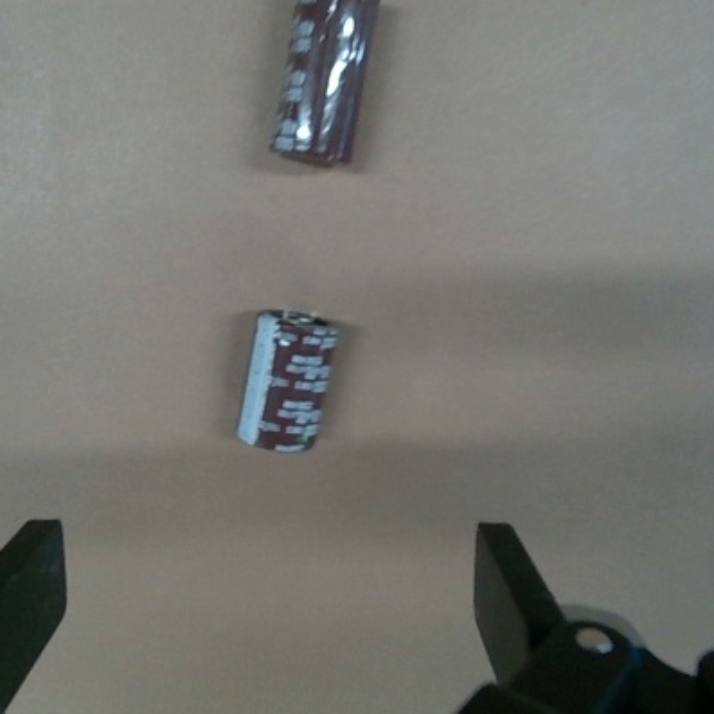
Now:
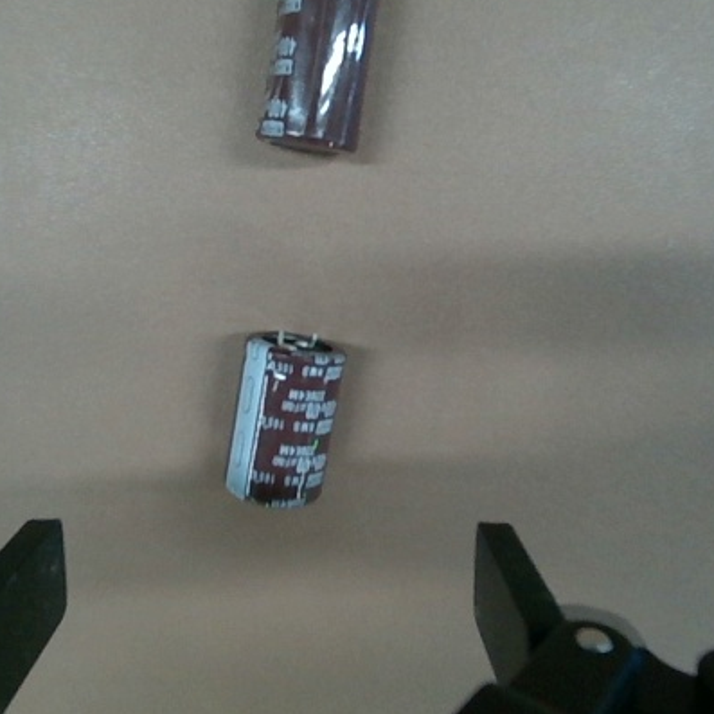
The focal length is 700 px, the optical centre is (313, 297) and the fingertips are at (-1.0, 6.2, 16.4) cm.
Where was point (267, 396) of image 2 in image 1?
[274, 360]
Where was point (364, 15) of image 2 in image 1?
[359, 55]
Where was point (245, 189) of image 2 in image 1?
[258, 192]
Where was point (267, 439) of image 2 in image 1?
[273, 395]
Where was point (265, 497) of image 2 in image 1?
[271, 443]
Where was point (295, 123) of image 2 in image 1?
[302, 140]
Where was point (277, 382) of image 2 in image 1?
[283, 348]
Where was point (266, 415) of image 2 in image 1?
[273, 376]
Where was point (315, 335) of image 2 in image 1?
[313, 313]
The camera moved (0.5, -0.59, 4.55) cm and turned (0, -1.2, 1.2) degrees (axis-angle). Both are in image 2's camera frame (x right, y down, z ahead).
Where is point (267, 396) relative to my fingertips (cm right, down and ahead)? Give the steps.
Match in image 1: (274, 360)
Lens distortion: small
With the camera's turn undone = (274, 360) rotated by (0, 1.2, -1.2) degrees = (290, 361)
Disparity in y = 361 - 396 = -35 px
Pixels from centre = 361 - 297 = 64 px
Depth = (focal length × move down - pixels from centre × move ahead) / disparity = (700 × (-0.59) - 64 × 4.55) / (-35) = (-413 - 291.2) / (-35) = -704.2 / (-35) = 20.1 cm
Right of the camera = (x - centre x) × depth / focal length = (267 - 313) × 20.1 / 700 = -1.3 cm
Down from the camera = (y - centre y) × depth / focal length = (396 - 297) × 20.1 / 700 = 2.8 cm
Offset = (right, down, depth) - fingertips = (-1.3, 2.8, 20.1) - (-1.0, 6.2, 16.4) = (-0.3, -3.4, 3.7) cm
Between the fingers? no
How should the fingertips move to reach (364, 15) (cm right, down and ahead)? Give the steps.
Match in image 1: (359, 55)
Lens distortion: small
With the camera's turn undone = (359, 55) rotated by (0, 1.2, -1.2) degrees = (369, 54)
Disparity in y = 54 - 15 = 39 px
Pixels from centre = 54 - 297 = -243 px
Depth = (focal length × move down - pixels from centre × move ahead) / disparity = (700 × (-0.59) - (-243) × 4.55) / 39 = (-413 - (-1105.65)) / 39 = 692.65 / 39 = 17.8 cm
Right of the camera = (x - centre x) × depth / focal length = (364 - 313) × 17.8 / 700 = 1.3 cm
Down from the camera = (y - centre y) × depth / focal length = (15 - 297) × 17.8 / 700 = -7.2 cm
Offset = (right, down, depth) - fingertips = (1.3, -7.2, 17.8) - (-1.0, 6.2, 16.4) = (2.3, -13.4, 1.4) cm
Between the fingers? no
